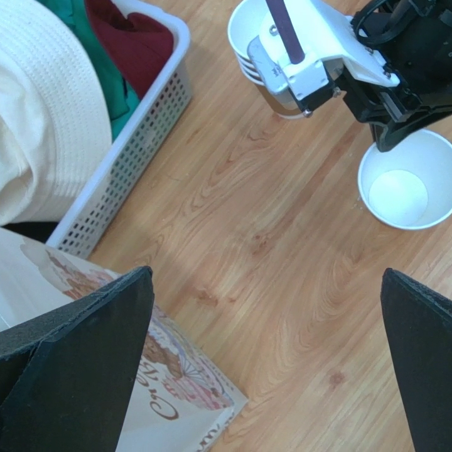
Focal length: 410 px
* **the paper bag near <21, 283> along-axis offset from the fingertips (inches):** 2.3
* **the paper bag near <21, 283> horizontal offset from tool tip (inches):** left 6.3
